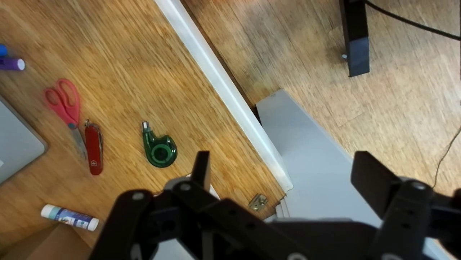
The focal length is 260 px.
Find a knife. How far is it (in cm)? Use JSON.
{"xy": [94, 150], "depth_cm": 43.5}
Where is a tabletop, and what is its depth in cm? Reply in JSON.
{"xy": [125, 87], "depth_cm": 41.6}
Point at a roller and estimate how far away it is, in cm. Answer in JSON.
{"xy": [161, 153], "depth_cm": 43.4}
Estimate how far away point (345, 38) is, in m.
0.971
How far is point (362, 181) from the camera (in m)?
0.148
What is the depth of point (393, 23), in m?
1.056
